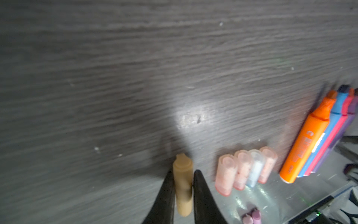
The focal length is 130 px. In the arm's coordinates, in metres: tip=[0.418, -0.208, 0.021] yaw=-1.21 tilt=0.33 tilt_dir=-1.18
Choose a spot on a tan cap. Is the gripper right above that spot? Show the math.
Tan cap: at (183, 184)
Going straight down, the gripper lands at: (182, 179)
Offset right in the image ≈ -0.003 m
Offset up in the image ≈ 0.007 m, ignoring height (the point only appears below the landing spot because of the viewpoint)
Image right, in the arm's axes = (cos(yaw), sin(yaw)) = (cos(-1.21), sin(-1.21)) = (0.353, -0.936)
Image up, in the arm's axes = (-sin(yaw), cos(yaw)) = (0.936, 0.353)
Move = offset right × image right + offset up × image up = -0.003 × (0.353, -0.936) + 0.007 × (0.936, 0.353) = (0.005, 0.005) m
New position = tip + move = (0.418, -0.208) + (0.005, 0.005) = (0.423, -0.203) m
Distance to move = √(0.005² + 0.005²) = 0.007 m
Lined up (within 0.02 m)? 0.007 < 0.02, so yes
